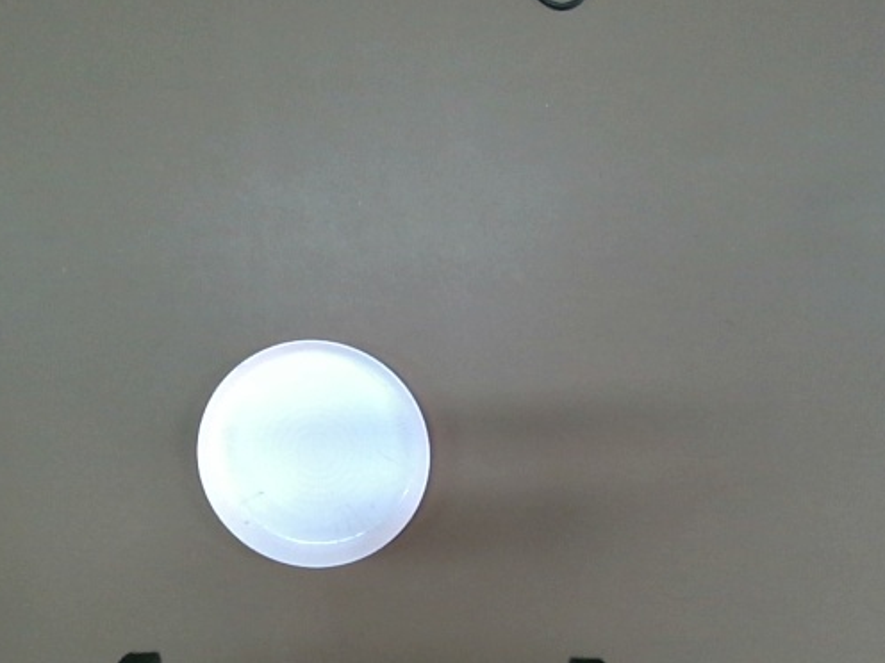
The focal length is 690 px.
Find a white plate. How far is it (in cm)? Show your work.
Location: (314, 451)
Opposite edges: (197, 454), (430, 454)
Size in pixels = 430 - 197 = 233 px
Real size ≈ 18.6 cm
Distance = focal length × real size / size in pixels = 690 × 18.6 / 233 = 55.1 cm
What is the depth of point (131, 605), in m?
0.584
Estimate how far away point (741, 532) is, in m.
0.570
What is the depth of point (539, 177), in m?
0.529
